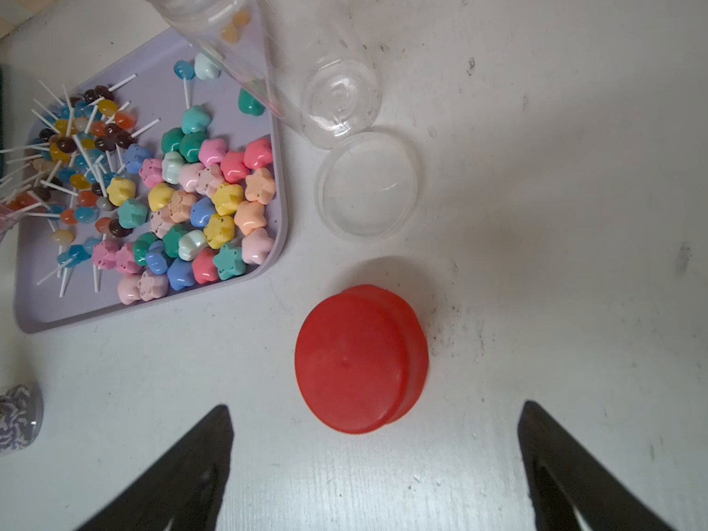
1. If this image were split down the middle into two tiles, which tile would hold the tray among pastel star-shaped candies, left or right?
left
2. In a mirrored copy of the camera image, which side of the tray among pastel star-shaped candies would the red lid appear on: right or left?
left
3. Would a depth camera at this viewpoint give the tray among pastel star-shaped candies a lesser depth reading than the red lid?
no
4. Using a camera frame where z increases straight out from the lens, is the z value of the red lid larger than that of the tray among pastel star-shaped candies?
no
